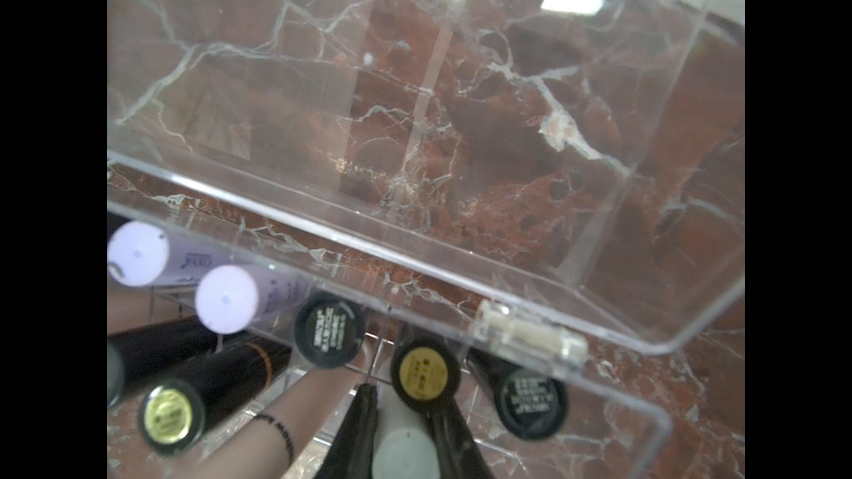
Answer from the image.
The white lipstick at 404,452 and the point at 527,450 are 118 mm apart.
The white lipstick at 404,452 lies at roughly 67 mm from the camera.
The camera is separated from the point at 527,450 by 151 mm.
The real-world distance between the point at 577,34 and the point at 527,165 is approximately 84 mm.
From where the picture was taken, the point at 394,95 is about 163 mm away.
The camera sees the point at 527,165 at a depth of 166 mm.
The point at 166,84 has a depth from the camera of 152 mm.
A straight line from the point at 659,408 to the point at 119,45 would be 376 mm long.
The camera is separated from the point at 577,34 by 176 mm.
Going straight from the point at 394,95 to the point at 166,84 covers 141 mm.
